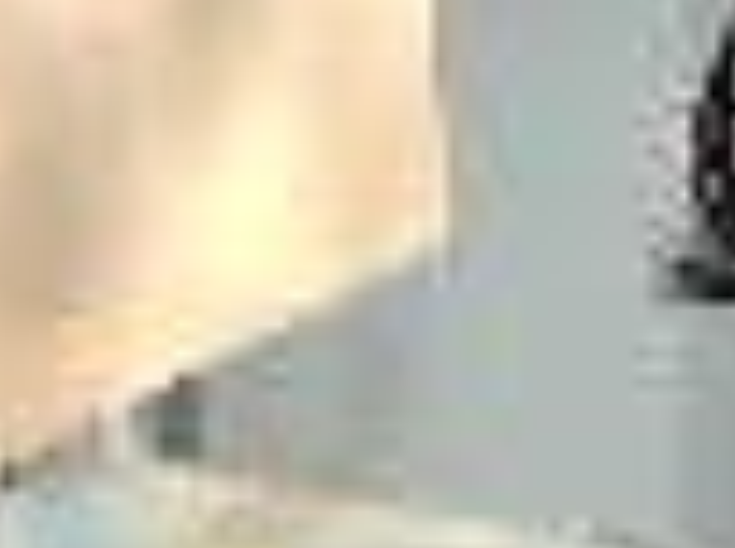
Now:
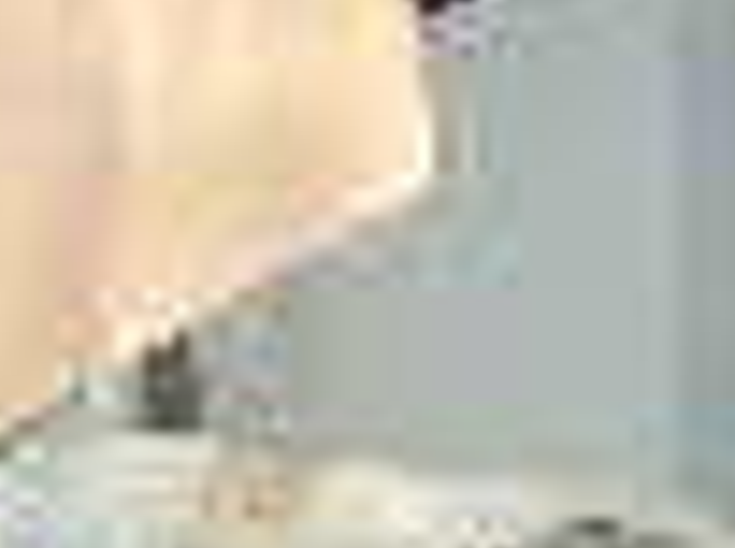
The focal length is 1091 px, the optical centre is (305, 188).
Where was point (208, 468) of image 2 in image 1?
[218, 507]
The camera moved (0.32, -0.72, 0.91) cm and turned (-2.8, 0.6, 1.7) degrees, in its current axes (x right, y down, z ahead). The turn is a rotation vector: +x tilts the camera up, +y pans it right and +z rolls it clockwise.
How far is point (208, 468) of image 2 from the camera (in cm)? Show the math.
Match in image 1: (218, 507)
Lens distortion: too large to triangulate
Estimated depth ≈ 41.1 cm
